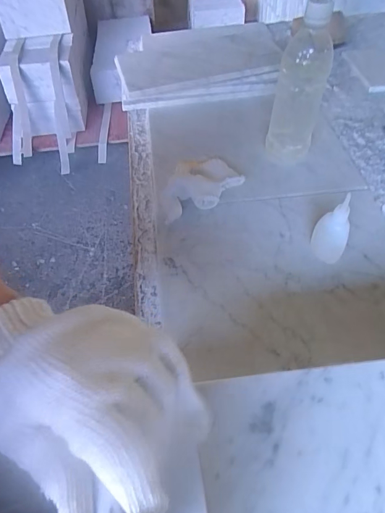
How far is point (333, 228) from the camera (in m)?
0.40
